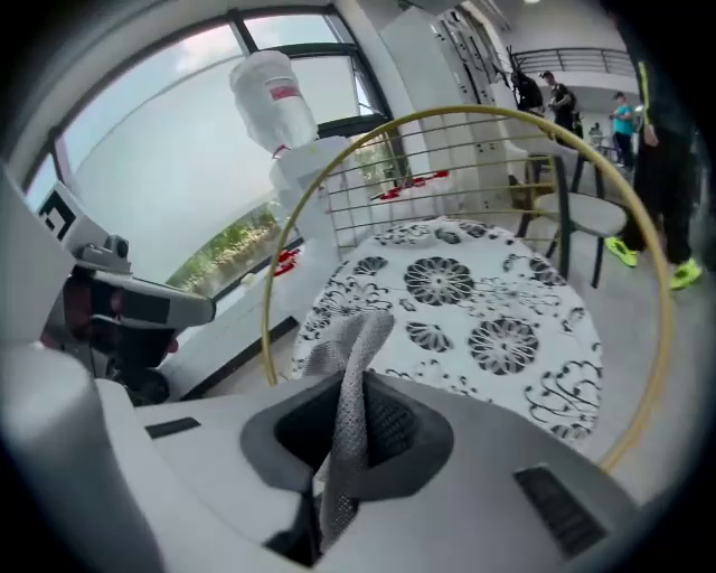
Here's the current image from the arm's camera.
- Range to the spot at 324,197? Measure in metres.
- About 0.599 m.
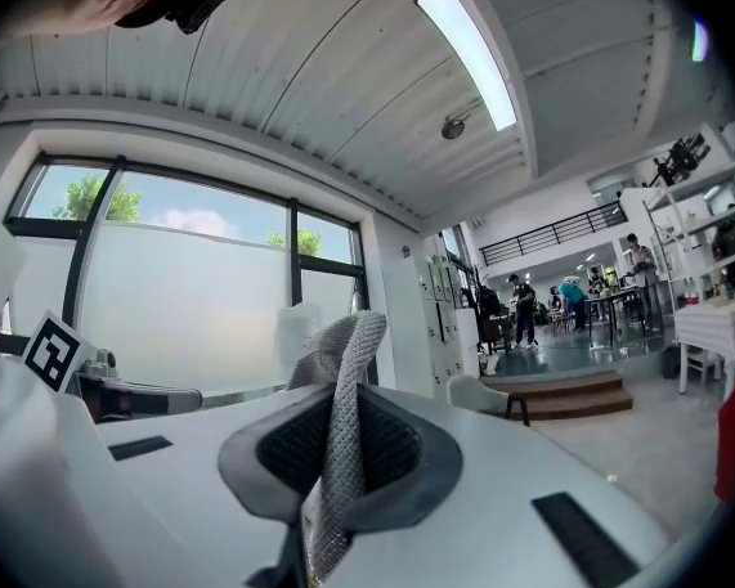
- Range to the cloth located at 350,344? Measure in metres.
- About 0.106 m.
